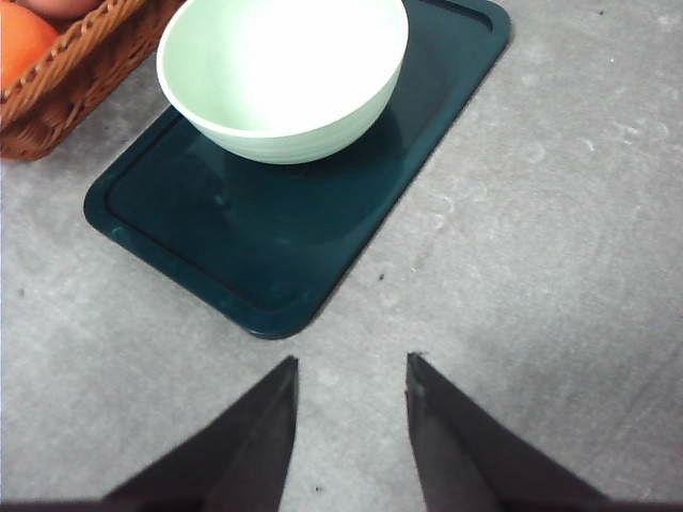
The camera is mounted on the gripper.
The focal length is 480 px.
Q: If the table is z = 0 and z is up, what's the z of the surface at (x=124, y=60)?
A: 18 millimetres.
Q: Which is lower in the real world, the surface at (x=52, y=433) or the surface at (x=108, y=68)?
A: The surface at (x=52, y=433).
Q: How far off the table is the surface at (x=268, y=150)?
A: 49 millimetres.
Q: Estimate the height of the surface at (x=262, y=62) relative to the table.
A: 21 millimetres.
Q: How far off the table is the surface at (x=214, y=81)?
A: 34 millimetres.
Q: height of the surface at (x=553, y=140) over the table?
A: 0 millimetres.
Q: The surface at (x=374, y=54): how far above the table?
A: 34 millimetres.
